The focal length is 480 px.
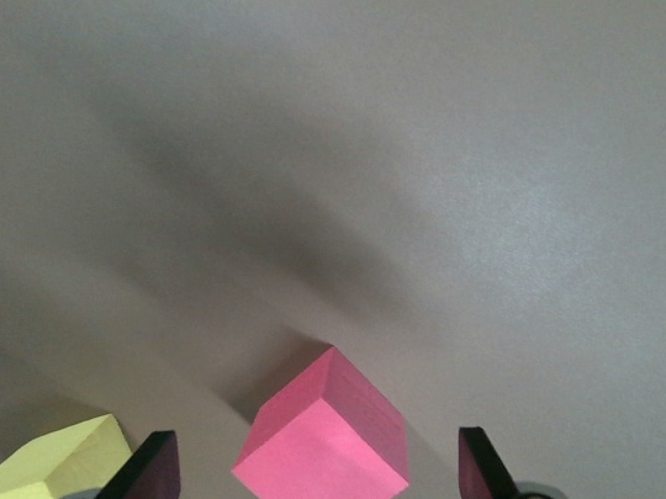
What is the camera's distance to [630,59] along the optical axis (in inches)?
8.96

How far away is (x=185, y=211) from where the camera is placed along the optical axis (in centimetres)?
26.2

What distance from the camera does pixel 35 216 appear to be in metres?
0.270

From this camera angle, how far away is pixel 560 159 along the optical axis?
239mm

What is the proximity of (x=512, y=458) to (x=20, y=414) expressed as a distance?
29.7 cm

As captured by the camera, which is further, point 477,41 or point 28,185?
point 28,185

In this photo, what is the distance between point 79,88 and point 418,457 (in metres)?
0.277

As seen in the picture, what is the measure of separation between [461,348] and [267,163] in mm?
146

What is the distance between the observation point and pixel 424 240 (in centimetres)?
25.3

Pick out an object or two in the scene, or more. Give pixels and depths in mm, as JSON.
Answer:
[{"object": "hot-pink foam cube", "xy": [324, 462], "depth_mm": 215}]

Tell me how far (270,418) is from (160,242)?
11.2 centimetres

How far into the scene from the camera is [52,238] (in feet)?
0.890

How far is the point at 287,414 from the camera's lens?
0.224 meters

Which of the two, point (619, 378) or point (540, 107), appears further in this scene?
point (619, 378)

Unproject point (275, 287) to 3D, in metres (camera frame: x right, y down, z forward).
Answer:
(-0.031, 0.021, 0.265)

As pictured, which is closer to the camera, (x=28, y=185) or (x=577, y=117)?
(x=577, y=117)

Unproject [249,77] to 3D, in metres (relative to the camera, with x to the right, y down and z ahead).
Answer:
(-0.042, -0.088, 0.246)

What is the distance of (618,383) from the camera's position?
25.6 centimetres
